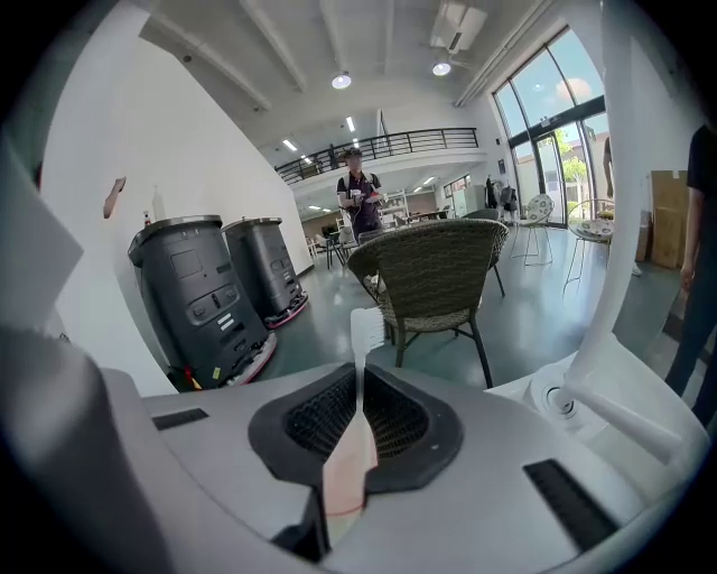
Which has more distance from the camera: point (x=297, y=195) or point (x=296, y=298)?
point (x=297, y=195)

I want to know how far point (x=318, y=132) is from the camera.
4.47 meters

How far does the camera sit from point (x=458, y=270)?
0.37 meters

